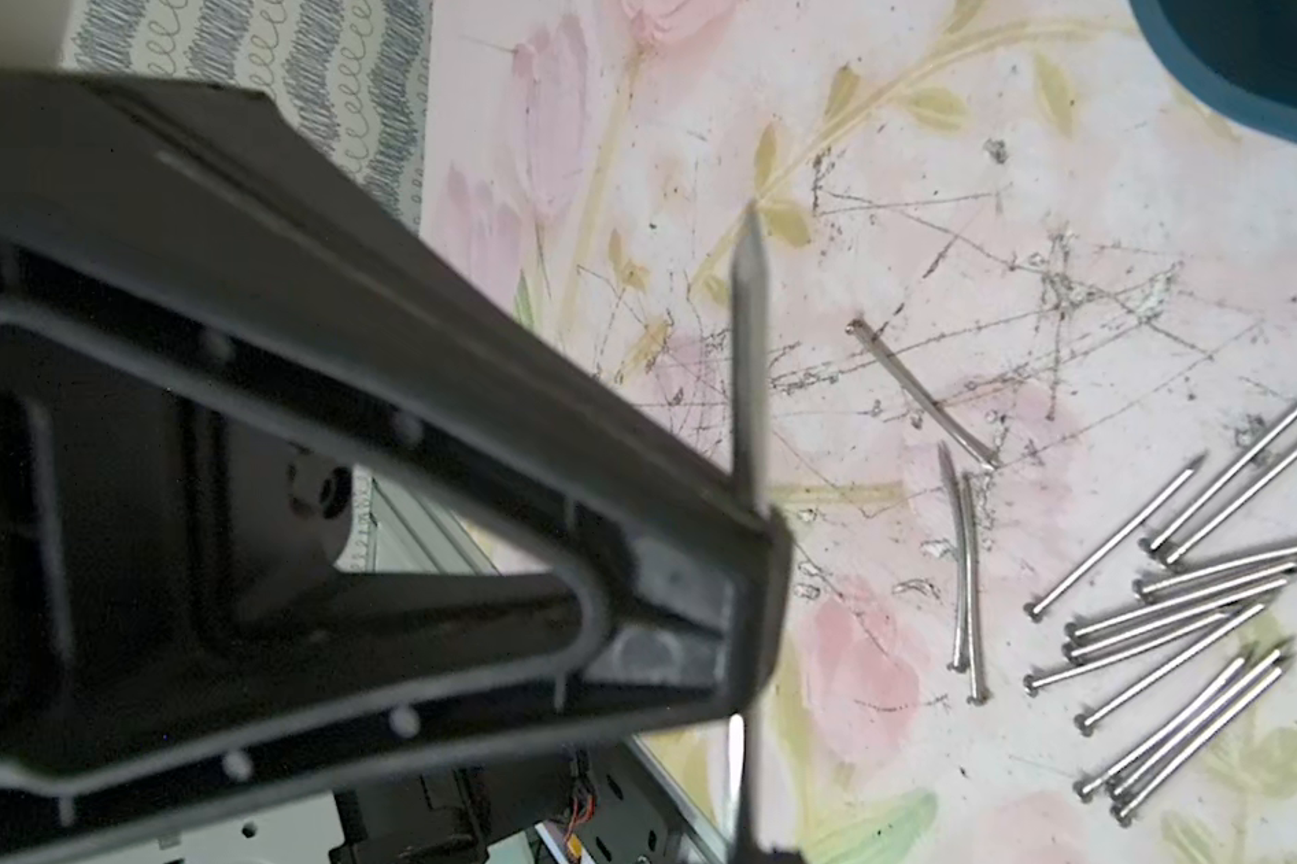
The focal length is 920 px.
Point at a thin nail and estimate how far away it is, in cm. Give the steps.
Pixel: (1175, 483)
Edges: (1028, 617), (1204, 454)
Apparent size = √((1204 − 1028)² + (617 − 454)²) = 240 px
Physical size ≈ 7.4 cm
Distance from the camera = focal length × physical size ÷ apparent size = 920 × 7.4 ÷ 240 = 28.4 cm
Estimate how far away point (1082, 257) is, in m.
0.278
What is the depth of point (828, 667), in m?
0.377
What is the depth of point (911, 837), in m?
0.352
